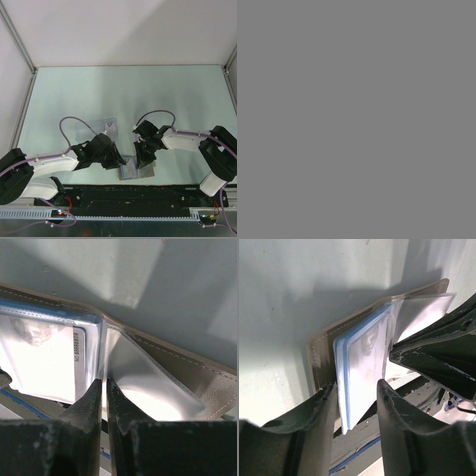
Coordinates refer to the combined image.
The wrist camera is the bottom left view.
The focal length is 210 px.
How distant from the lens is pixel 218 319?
88mm

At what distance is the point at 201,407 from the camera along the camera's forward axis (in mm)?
116

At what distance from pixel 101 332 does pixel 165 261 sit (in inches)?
1.82

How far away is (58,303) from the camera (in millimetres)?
111

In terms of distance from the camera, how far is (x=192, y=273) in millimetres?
80

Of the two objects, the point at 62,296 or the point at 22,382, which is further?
the point at 22,382

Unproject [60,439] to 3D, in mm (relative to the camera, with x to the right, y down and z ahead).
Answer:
(-9, 13, 32)

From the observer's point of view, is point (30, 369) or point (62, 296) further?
point (30, 369)

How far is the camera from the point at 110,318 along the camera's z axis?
107 mm

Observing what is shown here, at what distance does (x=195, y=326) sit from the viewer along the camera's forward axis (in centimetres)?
9.4

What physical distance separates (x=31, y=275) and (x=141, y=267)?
63mm

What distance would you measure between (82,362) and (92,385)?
0.016 metres

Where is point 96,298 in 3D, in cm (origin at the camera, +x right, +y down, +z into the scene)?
(-1.1, -2.9, 10.6)

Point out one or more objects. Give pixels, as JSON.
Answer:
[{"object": "clear sleeve", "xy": [141, 382]}]

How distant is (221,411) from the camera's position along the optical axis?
0.113 metres

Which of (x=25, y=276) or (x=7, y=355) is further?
(x=7, y=355)

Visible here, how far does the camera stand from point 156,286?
8.9cm

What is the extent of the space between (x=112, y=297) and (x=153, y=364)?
0.130ft
